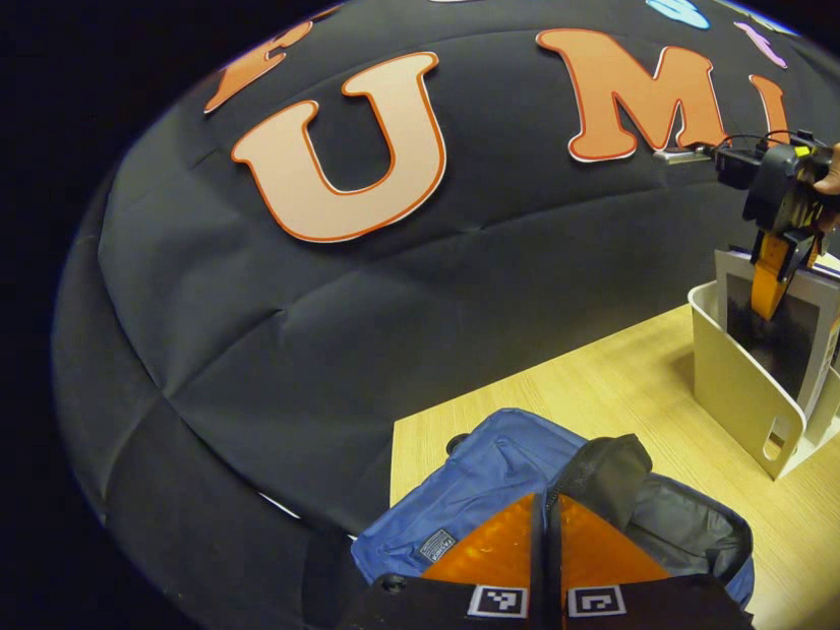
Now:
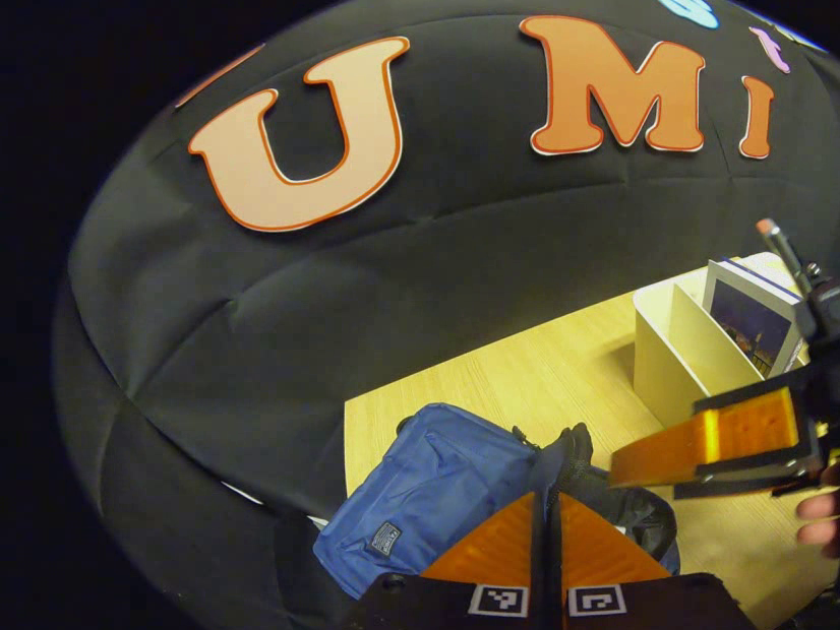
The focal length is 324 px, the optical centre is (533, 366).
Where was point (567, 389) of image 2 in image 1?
[628, 405]
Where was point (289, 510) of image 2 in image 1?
[327, 526]
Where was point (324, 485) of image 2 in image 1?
[366, 501]
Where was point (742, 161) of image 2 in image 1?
[771, 159]
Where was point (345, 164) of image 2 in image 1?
[392, 174]
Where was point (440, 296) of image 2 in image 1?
[493, 309]
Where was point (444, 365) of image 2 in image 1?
[497, 384]
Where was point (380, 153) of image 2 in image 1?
[426, 164]
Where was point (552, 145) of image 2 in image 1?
[590, 152]
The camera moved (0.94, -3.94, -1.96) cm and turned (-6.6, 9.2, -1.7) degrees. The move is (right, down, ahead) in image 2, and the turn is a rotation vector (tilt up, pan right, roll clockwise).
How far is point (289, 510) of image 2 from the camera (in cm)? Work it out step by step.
Same point in image 1: (327, 526)
Lens distortion: too large to triangulate
Depth by eye ≈ 47.6 cm
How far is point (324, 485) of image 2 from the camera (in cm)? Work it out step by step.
Same point in image 1: (366, 501)
Lens distortion: too large to triangulate
Depth by eye ≈ 57.7 cm
